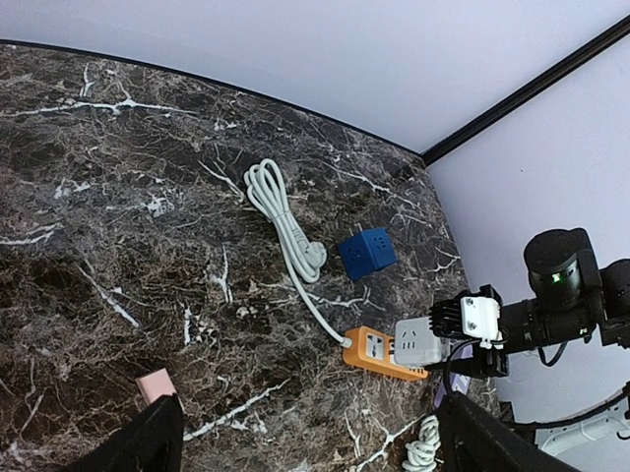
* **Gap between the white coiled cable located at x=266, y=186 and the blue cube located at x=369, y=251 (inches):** 2.5
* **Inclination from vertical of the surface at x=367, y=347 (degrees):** 88
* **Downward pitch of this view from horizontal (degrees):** 43
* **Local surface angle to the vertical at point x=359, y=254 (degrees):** 2
